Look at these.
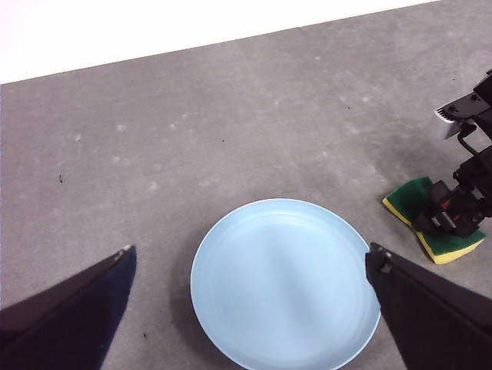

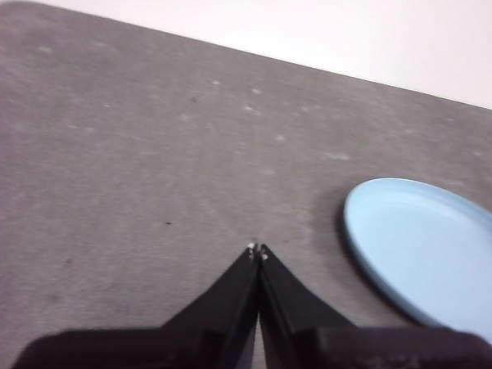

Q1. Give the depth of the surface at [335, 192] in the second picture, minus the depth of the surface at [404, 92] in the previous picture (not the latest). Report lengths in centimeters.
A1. -23cm

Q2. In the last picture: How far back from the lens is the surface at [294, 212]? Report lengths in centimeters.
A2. 36cm

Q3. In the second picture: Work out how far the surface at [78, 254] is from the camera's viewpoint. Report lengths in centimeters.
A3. 26cm

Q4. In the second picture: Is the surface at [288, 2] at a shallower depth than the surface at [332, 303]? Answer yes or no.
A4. no

